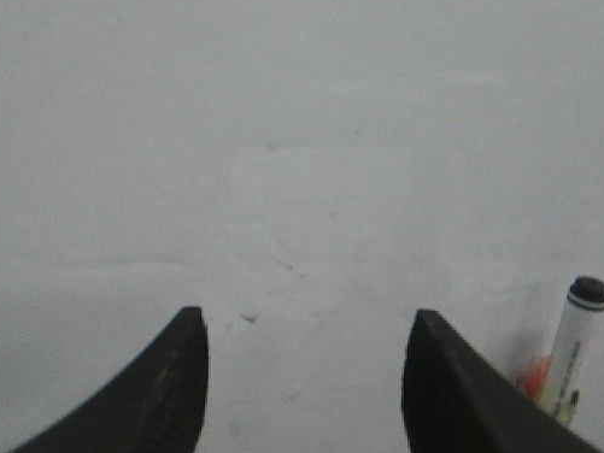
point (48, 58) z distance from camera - 7.2 in
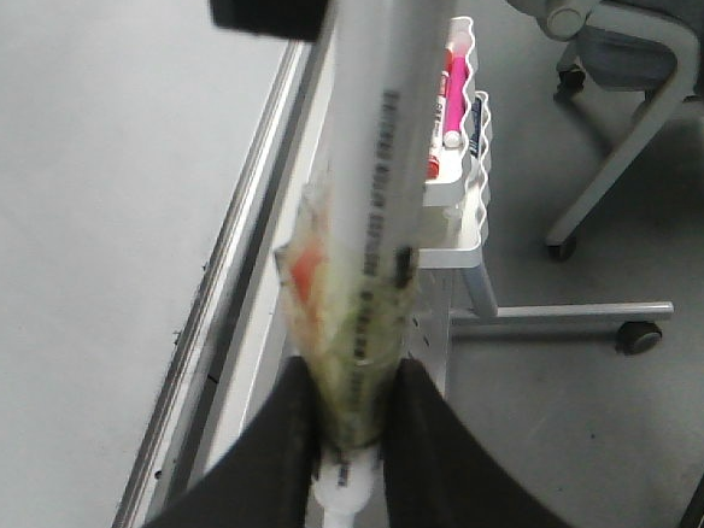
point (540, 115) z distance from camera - 57.9 in
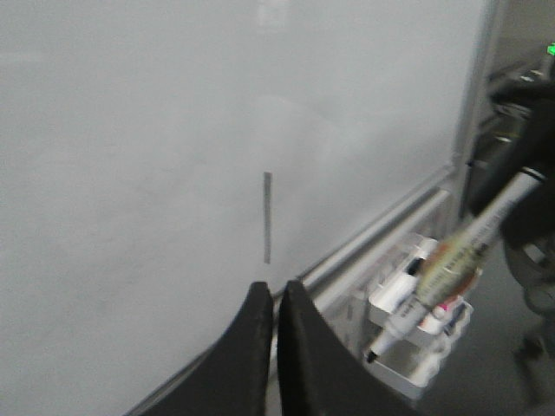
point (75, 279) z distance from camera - 7.4 in
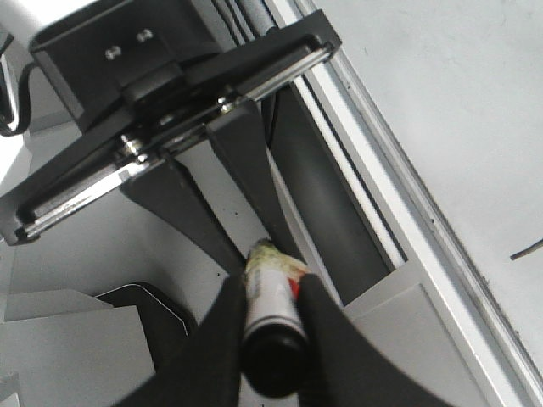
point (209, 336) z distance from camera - 3.2 in
